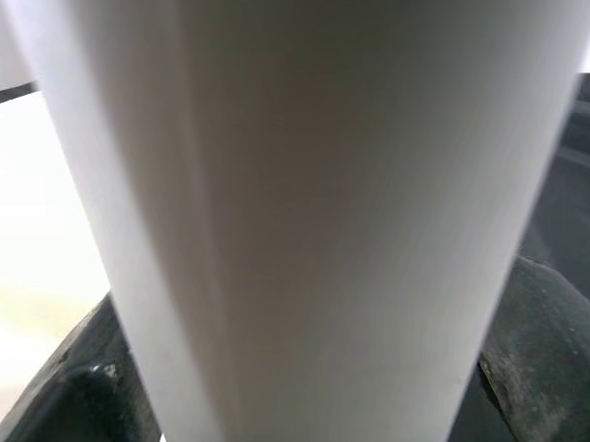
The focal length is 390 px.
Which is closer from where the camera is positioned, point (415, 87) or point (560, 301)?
point (415, 87)

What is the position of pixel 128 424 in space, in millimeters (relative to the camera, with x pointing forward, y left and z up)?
(62, 27, -32)

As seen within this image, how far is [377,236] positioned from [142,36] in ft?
0.111

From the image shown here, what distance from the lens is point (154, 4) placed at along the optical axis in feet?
0.126

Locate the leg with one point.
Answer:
[303, 213]

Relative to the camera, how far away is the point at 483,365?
68 millimetres

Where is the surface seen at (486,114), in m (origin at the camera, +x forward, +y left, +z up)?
(0.043, -0.021, 0.012)

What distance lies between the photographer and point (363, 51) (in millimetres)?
37

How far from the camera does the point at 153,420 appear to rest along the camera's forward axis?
66mm

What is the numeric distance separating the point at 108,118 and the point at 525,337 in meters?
0.069

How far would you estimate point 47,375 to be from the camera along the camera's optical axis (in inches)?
2.23

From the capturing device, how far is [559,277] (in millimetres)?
65

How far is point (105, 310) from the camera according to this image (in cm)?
6.6

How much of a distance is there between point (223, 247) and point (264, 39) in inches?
0.97

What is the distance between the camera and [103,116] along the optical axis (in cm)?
4.6

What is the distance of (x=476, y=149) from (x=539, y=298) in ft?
0.107

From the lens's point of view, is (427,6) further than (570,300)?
No
